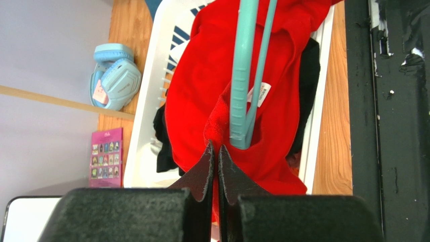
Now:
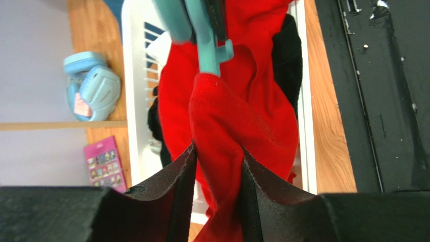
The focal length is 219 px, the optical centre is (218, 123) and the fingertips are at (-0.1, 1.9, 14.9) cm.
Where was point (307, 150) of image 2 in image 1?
[305, 183]
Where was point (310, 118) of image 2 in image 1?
[314, 150]
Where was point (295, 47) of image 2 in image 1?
[313, 73]
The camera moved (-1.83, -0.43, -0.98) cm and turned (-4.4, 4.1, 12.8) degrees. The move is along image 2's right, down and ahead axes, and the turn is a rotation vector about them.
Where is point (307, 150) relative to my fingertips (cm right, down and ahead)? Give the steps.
Same point in image 1: (305, 183)
Lens distortion: small
Without the rotation = (305, 183) rotated by (4.4, -4.1, -12.8) degrees = (295, 146)
Disparity in x = 295 - 307 = -12 px
Pixels from centre = 295 - 218 = 77 px
Depth = (focal length · move right - pixels from centre · move ahead) / disparity = (219 · (-1.83) - 77 · (-0.98)) / (-12) = (-400.77 - (-75.46)) / (-12) = -325.31 / (-12) = 27.1 cm
Right of the camera ≈ 11.2 cm
Down from the camera ≈ 3.4 cm
Offset = (right, down, depth) - fingertips = (11.2, 3.4, 27.1) - (-0.1, 1.9, 14.9) = (11.3, 1.5, 12.2) cm
Between the fingers? no
